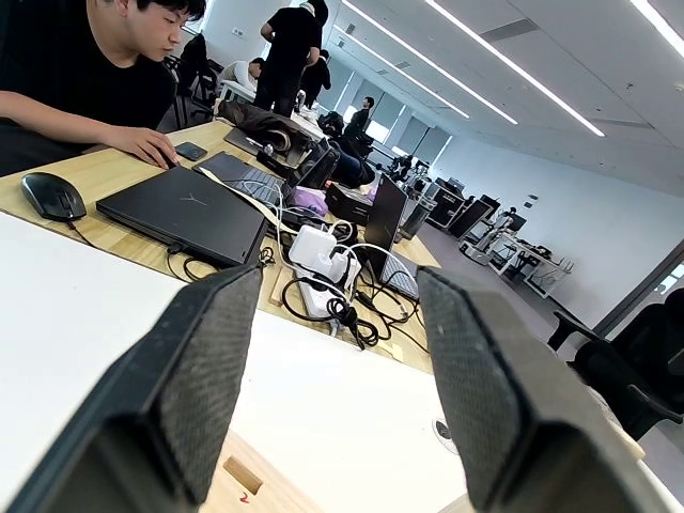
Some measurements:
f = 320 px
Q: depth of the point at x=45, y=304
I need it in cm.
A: I'd say 33.3 cm.
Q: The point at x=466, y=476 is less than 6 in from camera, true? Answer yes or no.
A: yes
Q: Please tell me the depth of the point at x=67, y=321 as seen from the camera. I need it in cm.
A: Depth: 33.1 cm.
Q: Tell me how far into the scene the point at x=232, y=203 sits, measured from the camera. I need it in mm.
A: Maybe 761 mm.
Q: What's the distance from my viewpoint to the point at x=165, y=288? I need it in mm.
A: It's roughly 442 mm from the lens.
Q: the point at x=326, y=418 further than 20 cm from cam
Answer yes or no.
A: yes
